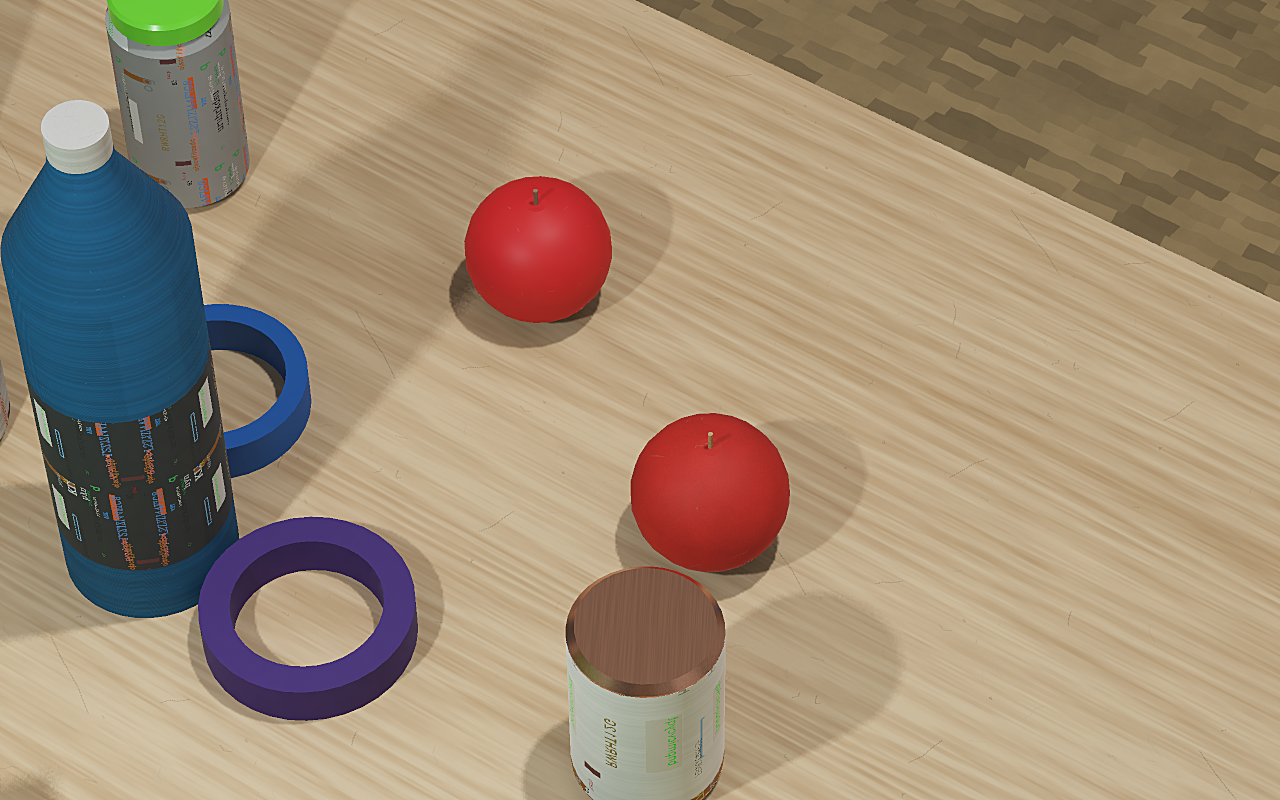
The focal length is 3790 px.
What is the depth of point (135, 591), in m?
1.869
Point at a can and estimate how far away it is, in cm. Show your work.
Pixel: (646, 686)
Edge pixels: (567, 682), (724, 682)
Size in the image = 724 - 567 = 157 px
Actual size ~ 7.3 cm
Distance from the camera = focal length * actual size / size in the image = 3790 * 7.3 / 157 = 176.2 cm
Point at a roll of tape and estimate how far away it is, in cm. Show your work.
Pixel: (320, 681)
Edge pixels: (200, 629), (415, 608)
Size in the image = sqrt((415 - 200)**2 + (629 - 608)**2) = 216 px
Actual size ~ 10.5 cm
Distance from the camera = focal length * actual size / size in the image = 3790 * 10.5 / 216 = 184.2 cm
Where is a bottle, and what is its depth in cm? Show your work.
Pixel: (119, 371)
Edge pixels: (25, 374), (209, 343)
Size in the image = sqrt((209 - 25)**2 + (374 - 343)**2) = 187 px
Actual size ~ 8.7 cm
Distance from the camera = focal length * actual size / size in the image = 3790 * 8.7 / 187 = 176.3 cm
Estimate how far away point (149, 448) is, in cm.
178.6
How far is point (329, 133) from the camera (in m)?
2.094
